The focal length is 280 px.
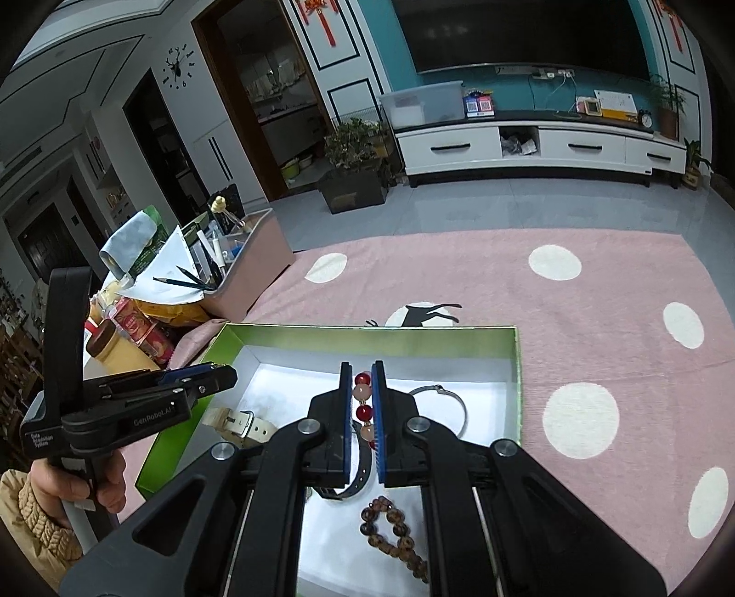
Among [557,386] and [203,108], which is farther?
[203,108]

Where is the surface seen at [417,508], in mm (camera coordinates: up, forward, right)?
(-152, 161, 39)

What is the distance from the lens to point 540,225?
3.474ft

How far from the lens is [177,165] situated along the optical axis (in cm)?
299.5

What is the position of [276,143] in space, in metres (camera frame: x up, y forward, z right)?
(1.703, 2.670, -0.959)

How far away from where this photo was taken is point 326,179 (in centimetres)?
166.0

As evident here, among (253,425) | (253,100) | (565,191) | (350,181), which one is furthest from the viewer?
(253,100)

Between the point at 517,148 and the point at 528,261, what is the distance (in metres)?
1.462

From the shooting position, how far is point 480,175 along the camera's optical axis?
1494mm

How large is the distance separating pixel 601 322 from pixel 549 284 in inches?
3.09

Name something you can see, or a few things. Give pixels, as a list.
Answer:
- red-and-pale bead bracelet (362, 404)
- brown bead bracelet (395, 537)

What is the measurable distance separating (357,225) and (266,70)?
3.364m

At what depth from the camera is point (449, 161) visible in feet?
4.812

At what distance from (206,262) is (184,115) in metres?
2.824

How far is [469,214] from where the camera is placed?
50.57 inches

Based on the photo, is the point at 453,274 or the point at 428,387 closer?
the point at 428,387

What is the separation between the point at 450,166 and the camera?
4.862 ft

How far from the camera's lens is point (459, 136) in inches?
52.40
